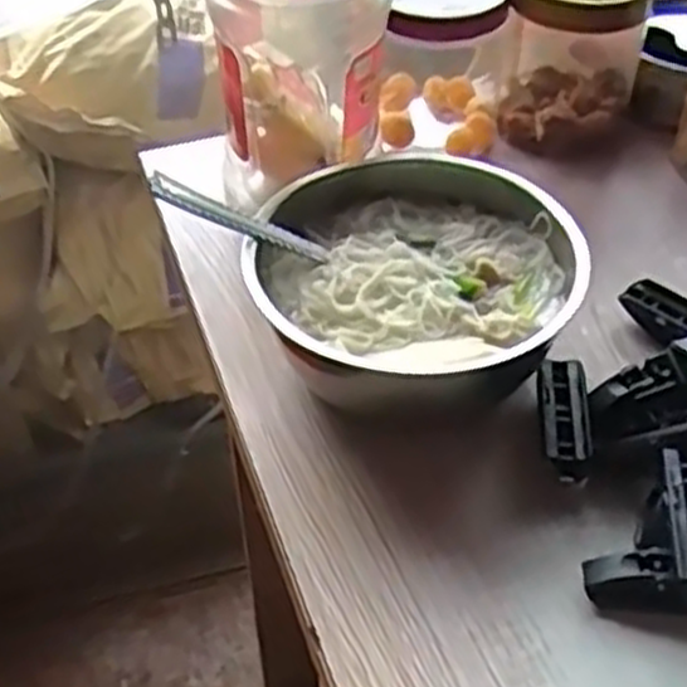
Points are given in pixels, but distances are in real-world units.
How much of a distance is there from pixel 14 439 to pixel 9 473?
4.6 cm

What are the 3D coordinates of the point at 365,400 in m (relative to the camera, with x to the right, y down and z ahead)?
(0.010, 0.026, 0.446)

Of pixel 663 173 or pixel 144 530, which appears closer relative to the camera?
pixel 663 173

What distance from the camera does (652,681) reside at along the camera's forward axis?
15.03 inches

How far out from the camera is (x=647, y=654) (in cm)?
39.0

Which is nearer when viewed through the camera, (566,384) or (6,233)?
(566,384)

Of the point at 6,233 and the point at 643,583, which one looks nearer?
the point at 643,583

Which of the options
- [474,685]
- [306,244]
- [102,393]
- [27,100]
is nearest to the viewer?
[474,685]

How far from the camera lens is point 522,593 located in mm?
412

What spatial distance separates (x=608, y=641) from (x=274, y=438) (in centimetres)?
17.5

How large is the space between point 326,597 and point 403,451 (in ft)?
0.268

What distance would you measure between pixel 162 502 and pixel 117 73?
54.5 centimetres

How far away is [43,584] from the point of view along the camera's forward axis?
126.1 centimetres

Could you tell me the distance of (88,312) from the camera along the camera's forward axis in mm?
1210

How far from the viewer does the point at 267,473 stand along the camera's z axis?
1.493 ft

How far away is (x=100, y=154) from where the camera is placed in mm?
1112

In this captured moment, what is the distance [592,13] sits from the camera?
0.583m

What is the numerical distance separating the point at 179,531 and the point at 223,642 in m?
0.154

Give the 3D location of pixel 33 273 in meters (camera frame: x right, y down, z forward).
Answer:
(-0.398, -0.090, 1.269)

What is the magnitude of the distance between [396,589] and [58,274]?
0.928 meters

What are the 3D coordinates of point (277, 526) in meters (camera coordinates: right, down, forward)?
(-0.029, 0.080, 0.432)

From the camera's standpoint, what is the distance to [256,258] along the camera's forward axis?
1.559ft

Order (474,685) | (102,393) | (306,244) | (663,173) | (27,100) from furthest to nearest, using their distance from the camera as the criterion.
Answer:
(102,393) → (27,100) → (663,173) → (306,244) → (474,685)
